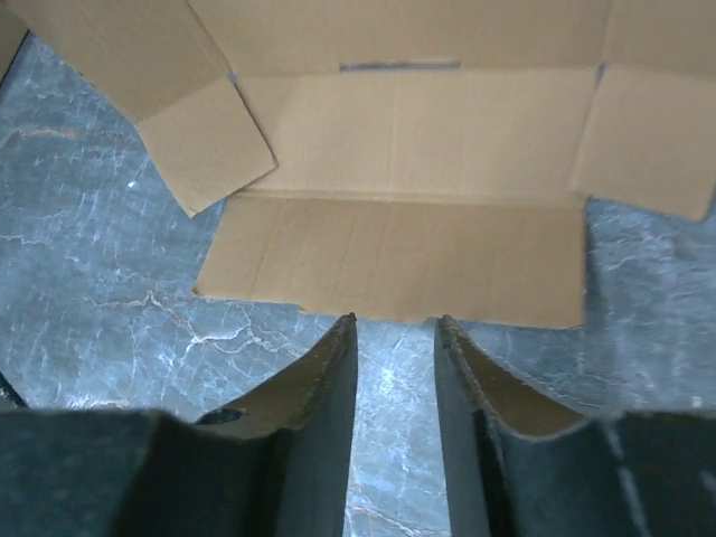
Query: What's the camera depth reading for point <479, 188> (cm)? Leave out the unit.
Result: 22.0
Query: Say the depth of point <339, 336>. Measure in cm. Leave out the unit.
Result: 12.2
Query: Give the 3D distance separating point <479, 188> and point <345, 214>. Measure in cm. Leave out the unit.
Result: 6.8
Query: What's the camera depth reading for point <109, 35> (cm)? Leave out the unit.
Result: 21.6
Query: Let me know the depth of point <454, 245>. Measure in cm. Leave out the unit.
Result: 21.8
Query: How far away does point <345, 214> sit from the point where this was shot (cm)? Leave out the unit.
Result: 24.4
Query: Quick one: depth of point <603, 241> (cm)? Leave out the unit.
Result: 19.6
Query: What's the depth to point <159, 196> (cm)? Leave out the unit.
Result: 32.0
